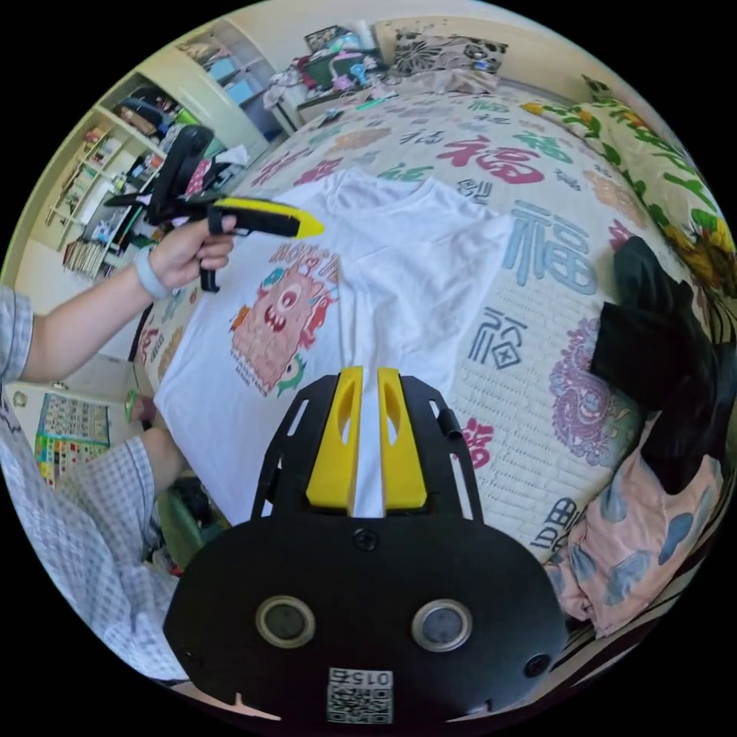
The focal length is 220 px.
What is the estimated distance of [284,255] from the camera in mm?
326

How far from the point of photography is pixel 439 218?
0.797 ft

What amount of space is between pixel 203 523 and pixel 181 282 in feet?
3.702

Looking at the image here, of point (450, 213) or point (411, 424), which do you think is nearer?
point (411, 424)

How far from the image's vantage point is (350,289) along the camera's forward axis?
26.4 cm

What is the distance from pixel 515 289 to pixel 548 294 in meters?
0.045

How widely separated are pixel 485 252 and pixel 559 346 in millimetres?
142

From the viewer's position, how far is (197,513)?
725mm

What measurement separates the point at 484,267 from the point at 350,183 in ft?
0.999

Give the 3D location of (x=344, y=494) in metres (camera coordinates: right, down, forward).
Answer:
(-0.006, 0.036, 0.060)

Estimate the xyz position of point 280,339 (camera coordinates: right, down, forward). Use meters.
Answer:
(-0.120, -0.051, 0.290)

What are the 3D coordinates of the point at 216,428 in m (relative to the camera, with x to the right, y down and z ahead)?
(-0.258, 0.091, 0.318)

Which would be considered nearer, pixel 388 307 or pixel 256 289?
pixel 388 307

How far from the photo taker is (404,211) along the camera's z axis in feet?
0.853

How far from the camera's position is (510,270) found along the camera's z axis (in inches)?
8.19

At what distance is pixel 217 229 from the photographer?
167 mm

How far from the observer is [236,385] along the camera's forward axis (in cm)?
31.2

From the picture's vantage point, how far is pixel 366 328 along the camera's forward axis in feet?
0.812

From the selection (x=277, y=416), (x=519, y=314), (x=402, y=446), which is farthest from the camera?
(x=277, y=416)

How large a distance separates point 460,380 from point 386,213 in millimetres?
261

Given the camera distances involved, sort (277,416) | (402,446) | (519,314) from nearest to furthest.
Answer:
(402,446) < (519,314) < (277,416)

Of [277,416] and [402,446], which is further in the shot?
[277,416]

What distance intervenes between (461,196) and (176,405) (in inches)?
26.98
